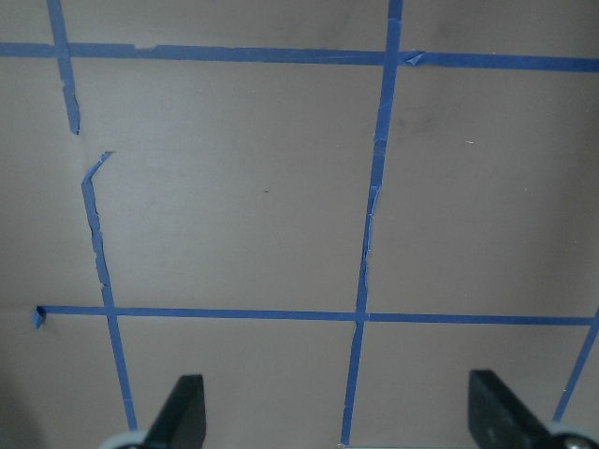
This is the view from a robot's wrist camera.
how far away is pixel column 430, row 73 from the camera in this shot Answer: Looks like 32.8 centimetres.
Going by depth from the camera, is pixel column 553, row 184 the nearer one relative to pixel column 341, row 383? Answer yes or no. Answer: yes
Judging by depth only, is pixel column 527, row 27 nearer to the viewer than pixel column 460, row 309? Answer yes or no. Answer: yes
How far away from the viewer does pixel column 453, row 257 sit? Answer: I'd say 39.9 centimetres.
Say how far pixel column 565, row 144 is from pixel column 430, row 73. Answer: Looks like 13.0 centimetres.
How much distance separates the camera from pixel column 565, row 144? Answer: Roughly 35.3 centimetres from the viewpoint.
